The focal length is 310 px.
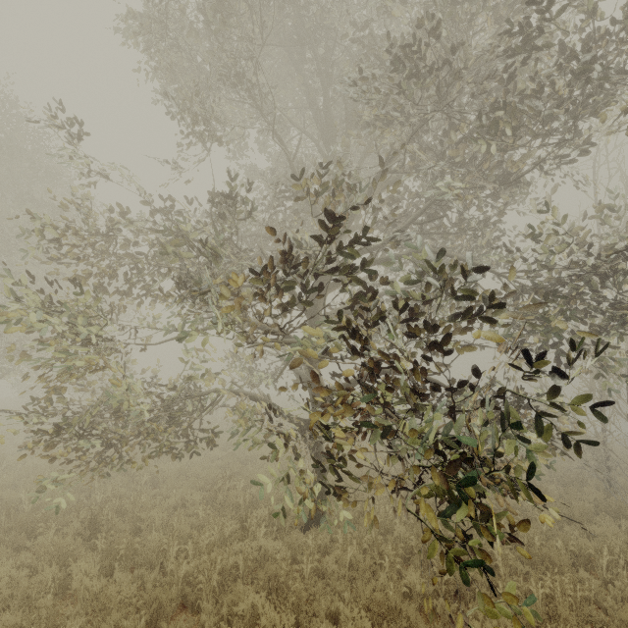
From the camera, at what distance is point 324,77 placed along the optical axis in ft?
29.5

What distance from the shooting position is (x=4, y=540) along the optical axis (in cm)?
695

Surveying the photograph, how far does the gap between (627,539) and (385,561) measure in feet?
21.4

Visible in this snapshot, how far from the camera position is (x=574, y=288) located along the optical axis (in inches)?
230

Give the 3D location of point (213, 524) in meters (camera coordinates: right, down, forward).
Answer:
(-2.20, 4.61, 6.88)

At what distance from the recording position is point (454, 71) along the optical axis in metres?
5.54

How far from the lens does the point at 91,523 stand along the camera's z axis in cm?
695

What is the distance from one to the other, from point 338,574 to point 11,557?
6.32m

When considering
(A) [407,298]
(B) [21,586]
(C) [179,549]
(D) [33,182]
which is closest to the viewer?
(A) [407,298]

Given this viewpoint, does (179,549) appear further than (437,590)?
Yes

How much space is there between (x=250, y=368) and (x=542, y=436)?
33.8 feet

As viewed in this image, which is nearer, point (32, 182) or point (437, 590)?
point (437, 590)

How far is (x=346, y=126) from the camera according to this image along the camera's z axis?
9.14 m

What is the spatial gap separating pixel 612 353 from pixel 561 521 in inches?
215

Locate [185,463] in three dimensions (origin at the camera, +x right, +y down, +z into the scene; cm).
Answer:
(-493, 576, 1209)

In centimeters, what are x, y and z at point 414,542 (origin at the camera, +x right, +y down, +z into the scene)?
(211, 478, 658)

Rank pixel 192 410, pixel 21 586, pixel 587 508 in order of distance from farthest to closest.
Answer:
pixel 587 508 → pixel 192 410 → pixel 21 586

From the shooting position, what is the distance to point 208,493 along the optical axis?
925 centimetres

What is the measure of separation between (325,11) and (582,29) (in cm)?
576

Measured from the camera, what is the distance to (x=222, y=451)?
14.3 meters

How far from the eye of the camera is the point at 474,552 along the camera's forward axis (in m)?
2.84

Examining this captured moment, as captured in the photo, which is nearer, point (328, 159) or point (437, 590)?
point (437, 590)

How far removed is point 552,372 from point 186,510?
9076 millimetres
